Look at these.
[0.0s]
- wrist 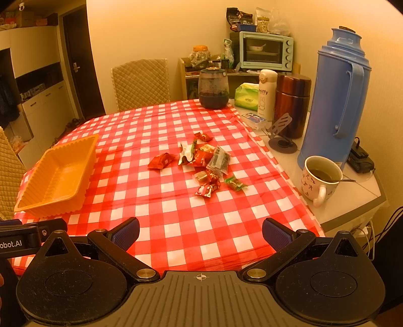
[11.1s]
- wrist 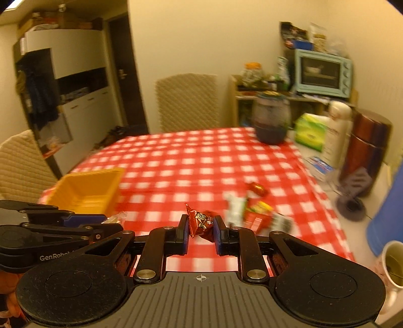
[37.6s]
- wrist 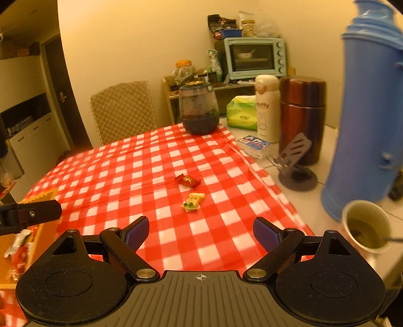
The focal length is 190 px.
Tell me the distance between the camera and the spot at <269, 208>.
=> From the viewpoint of this photo, the spot at <269, 208> is 30.9 centimetres away.
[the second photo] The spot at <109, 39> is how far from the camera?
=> The spot at <109, 39> appears at a camera distance of 235.1 centimetres.
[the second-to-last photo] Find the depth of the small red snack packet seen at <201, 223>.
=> The small red snack packet seen at <201, 223> is at a depth of 13.1 centimetres.
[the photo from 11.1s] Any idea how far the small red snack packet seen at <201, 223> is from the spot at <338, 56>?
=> The distance of the small red snack packet seen at <201, 223> from the spot at <338, 56> is about 148.7 centimetres.
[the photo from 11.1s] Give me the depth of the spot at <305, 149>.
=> The distance from the camera to the spot at <305, 149> comes out to 55.7 centimetres.
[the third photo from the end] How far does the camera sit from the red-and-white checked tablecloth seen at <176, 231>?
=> Measured from the camera, the red-and-white checked tablecloth seen at <176, 231> is 31.8 centimetres away.
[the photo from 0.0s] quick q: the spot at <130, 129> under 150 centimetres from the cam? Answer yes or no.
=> yes
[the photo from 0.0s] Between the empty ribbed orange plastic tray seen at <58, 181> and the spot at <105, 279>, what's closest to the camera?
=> Of the spot at <105, 279> and the empty ribbed orange plastic tray seen at <58, 181>, the one nearer the lens is the spot at <105, 279>.
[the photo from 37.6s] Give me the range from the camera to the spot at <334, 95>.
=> The estimated depth of the spot at <334, 95> from the camera is 79.1 centimetres.
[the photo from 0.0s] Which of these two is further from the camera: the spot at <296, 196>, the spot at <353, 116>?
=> Looking at the spot at <296, 196> and the spot at <353, 116>, the one further back is the spot at <296, 196>.
